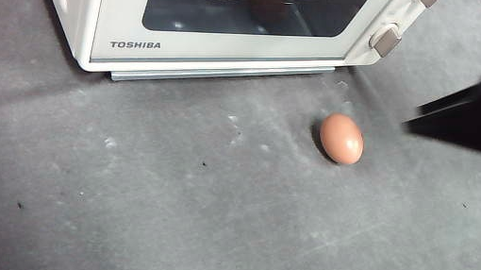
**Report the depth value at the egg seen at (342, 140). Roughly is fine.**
It's 0.46 metres away.

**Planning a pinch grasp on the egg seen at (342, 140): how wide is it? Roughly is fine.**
It measures about 0.04 metres.

